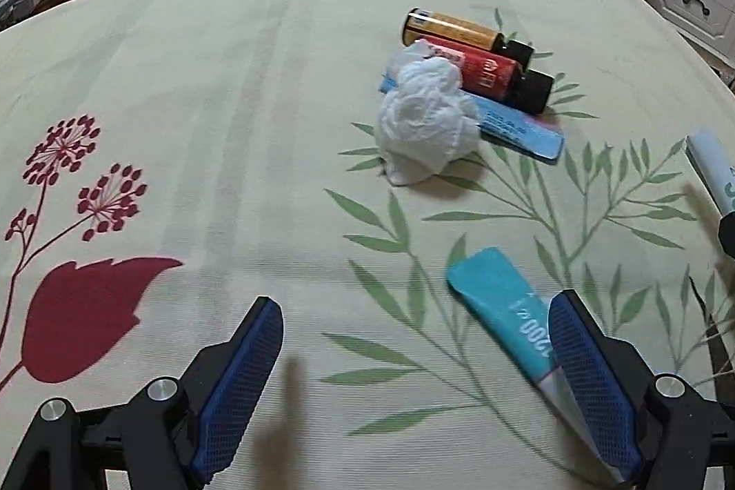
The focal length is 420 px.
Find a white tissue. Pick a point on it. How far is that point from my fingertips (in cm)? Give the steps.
Where the fingertips would meet: pixel (414, 304), depth: about 13.1 cm
White tissue: pixel (426, 126), depth: about 15.5 cm
Ahead = object depth - fingertip depth = 15.5 - 13.1 = 2.4 cm
Right of the fingertips: about 0.4 cm
Down from the fingertips: about -5.9 cm
Total distance = sqrt(ahead^2 + right^2 + down^2) = sqrt(2.4^2 + 0.4^2 + (-5.9)^2) = 6.4 cm
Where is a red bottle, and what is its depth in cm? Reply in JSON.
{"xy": [495, 76], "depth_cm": 19.1}
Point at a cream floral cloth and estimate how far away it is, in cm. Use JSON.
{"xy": [158, 154], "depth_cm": 17.3}
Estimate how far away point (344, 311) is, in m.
0.135
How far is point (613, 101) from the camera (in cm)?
21.5
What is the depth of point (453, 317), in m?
0.136
